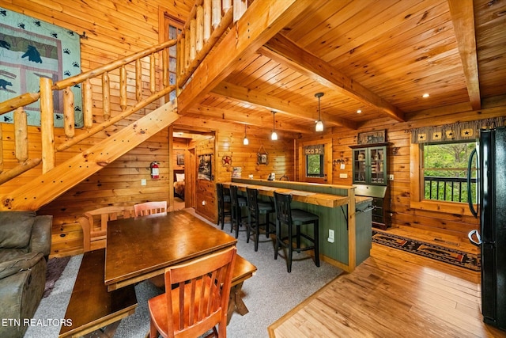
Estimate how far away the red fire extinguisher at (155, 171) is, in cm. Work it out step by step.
Endpoints: (154, 161), (154, 179)
Real span ≈ 34.2 cm
Span in the image = 179 - 161 = 18 px
Focal length ≈ 190 px
Distance from the camera = focal length × real span / span in the image = 190 × 34.2 / 18 = 361.0 cm
